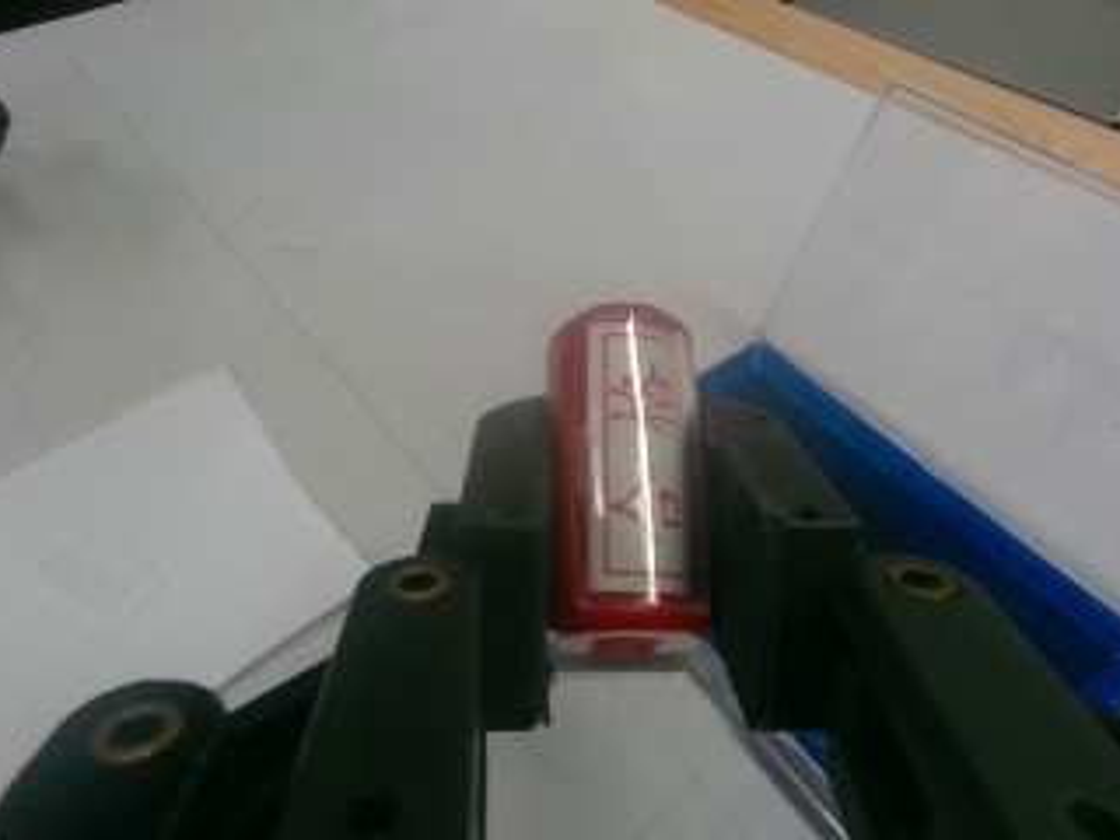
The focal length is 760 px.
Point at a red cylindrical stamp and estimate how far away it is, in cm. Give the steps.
Pixel: (621, 369)
Edges: (624, 305), (628, 655)
Size in the image = √((628 - 624)² + (655 - 305)²) = 350 px
Real size ≈ 4.6 cm
Distance from the camera = focal length × real size / size in the image = 760 × 4.6 / 350 = 10.0 cm
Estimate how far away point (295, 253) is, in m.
0.31
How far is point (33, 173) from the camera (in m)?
0.35
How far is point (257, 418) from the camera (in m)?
0.25
